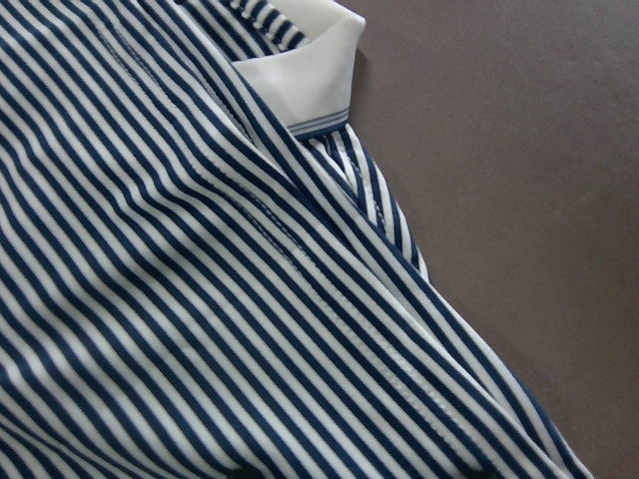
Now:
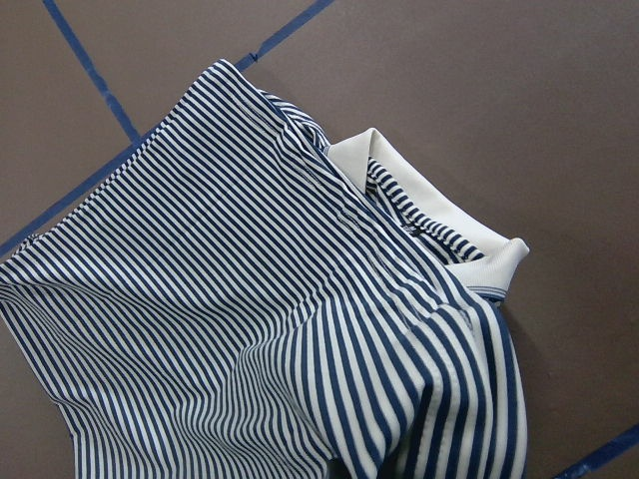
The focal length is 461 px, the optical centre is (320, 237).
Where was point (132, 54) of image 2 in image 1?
out of view
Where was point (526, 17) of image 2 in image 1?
out of view
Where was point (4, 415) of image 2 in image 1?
out of view
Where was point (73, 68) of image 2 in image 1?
out of view
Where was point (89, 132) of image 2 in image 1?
out of view
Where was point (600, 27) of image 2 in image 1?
out of view
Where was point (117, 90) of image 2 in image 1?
out of view
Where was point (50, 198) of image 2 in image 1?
out of view
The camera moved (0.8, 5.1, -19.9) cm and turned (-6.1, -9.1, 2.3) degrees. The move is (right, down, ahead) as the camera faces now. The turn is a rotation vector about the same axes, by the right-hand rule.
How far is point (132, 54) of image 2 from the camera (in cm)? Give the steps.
In image 1: out of view, so can't triangulate
Depth by eye ≈ 42.0 cm
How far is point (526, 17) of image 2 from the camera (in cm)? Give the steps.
In image 1: out of view, so can't triangulate
Depth by eye ≈ 35.5 cm
